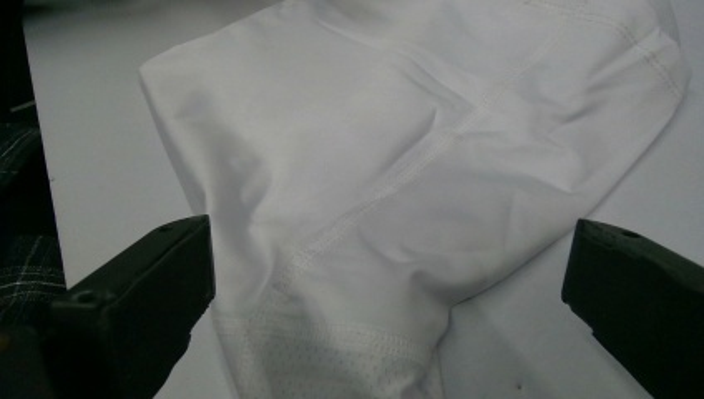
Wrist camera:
**Distance of the point at (457, 187) from the lens, in cm? A rough figure will do.**
14

**How far back from the lens is the point at (578, 62), in cm? A rough figure will do.**
17

**Work out how far the point at (188, 208) is from the camera's viewpoint. Use cm. A rough figure will do.**
16

**Which of the point at (127, 118) and the rumpled white cloth seen at (399, 167) is at the front, depth-wise?**
rumpled white cloth seen at (399, 167)

**Identify the one closer to the camera: the point at (412, 95) or the point at (48, 32).**
point at (412, 95)

**For this image, determine the depth of the point at (331, 195). Use cm. A rough figure will do.**
15

